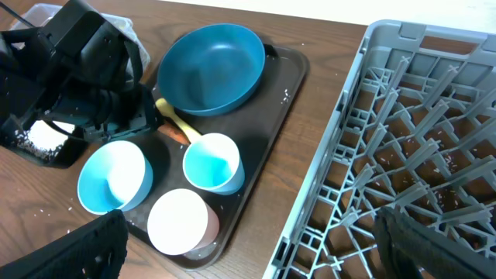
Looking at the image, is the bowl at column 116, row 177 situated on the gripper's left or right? left
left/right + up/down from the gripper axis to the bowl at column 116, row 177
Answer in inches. left 9.1; down 7.0
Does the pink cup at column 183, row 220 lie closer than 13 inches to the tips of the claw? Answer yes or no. Yes.
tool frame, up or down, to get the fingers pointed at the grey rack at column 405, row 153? down
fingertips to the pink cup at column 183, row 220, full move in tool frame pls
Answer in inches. left 3.0; down 5.7; forward 6.4
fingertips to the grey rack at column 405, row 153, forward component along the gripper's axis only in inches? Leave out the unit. 9.4
